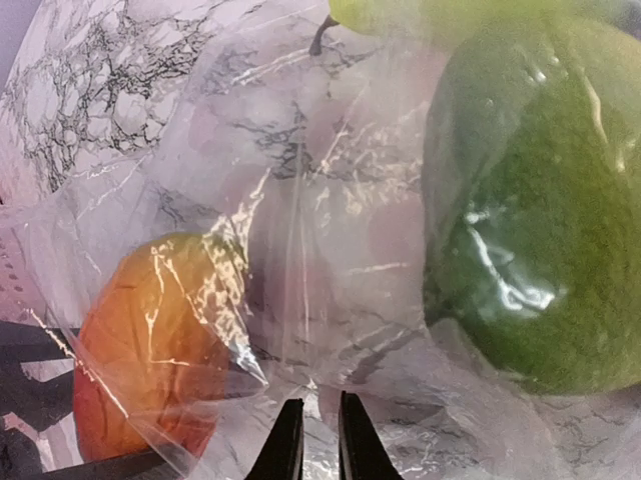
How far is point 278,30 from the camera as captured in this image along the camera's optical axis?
0.13 meters

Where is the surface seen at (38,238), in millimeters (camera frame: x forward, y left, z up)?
(213, 217, -1)

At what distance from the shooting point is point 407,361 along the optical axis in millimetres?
104

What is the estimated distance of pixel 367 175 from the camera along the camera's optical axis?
113 millimetres

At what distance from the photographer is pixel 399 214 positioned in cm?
10.8

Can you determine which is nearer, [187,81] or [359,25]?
[359,25]

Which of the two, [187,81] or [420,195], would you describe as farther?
[187,81]

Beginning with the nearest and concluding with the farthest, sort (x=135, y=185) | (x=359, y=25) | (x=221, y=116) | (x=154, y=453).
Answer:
(x=154, y=453) → (x=359, y=25) → (x=221, y=116) → (x=135, y=185)

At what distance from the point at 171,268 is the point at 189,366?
0.093ft

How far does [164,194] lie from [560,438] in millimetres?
190

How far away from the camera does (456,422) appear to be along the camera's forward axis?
97mm

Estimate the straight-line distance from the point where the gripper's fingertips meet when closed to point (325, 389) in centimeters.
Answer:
2.3

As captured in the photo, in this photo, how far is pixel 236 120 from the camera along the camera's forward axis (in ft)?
0.45

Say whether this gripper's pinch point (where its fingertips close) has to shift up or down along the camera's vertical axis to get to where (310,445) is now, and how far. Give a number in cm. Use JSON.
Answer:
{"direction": "down", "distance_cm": 3.0}

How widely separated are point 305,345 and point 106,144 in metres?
0.16

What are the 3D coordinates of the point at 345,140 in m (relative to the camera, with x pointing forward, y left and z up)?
(0.117, -0.011, 0.034)

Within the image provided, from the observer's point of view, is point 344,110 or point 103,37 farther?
point 103,37

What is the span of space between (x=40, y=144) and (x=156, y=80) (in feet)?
0.53

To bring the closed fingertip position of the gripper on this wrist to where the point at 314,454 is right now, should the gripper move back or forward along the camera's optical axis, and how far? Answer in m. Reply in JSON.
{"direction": "forward", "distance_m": 0.023}

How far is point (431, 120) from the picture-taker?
10.3 cm

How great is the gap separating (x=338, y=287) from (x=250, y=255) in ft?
0.12

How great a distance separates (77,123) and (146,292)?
7.41 inches

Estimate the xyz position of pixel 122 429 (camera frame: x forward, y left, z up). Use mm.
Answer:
(78, 54, -55)

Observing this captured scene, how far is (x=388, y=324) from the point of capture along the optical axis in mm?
107

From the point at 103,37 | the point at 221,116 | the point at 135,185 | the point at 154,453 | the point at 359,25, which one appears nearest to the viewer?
the point at 154,453

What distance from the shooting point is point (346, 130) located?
0.12m

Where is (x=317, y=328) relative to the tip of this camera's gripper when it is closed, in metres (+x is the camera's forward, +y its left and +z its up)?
(0.024, 0.001, 0.020)
